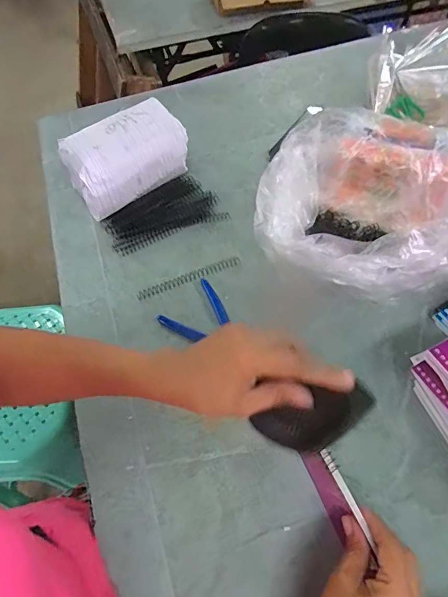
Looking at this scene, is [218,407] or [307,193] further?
[307,193]

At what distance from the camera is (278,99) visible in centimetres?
81.5

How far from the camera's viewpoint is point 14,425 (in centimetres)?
74.0

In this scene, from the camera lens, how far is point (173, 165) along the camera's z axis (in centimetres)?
62.2

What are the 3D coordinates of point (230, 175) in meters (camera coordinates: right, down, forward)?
(0.010, -0.217, 0.695)

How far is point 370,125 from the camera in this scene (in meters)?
0.548

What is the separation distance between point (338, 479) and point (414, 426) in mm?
152

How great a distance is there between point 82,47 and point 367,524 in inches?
97.66

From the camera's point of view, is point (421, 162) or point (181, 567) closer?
point (181, 567)

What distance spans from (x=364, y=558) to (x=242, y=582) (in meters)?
0.131

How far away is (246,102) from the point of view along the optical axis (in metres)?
0.823

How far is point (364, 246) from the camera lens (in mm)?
533

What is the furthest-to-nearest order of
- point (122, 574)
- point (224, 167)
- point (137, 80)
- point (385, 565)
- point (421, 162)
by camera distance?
point (137, 80) → point (224, 167) → point (421, 162) → point (122, 574) → point (385, 565)

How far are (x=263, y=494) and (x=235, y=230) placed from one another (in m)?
0.359

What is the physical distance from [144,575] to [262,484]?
0.465ft

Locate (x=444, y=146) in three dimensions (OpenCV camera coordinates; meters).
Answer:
(0.270, -0.188, 0.499)

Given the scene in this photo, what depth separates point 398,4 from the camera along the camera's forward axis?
53.95 inches

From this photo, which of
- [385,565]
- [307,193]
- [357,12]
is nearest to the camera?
[385,565]

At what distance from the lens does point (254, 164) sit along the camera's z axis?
27.37 inches

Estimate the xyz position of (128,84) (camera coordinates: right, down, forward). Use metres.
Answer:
(-0.294, -0.661, 1.194)

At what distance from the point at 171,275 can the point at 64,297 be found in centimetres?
15.4

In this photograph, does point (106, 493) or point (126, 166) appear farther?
point (126, 166)

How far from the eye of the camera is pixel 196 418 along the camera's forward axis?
1.561ft
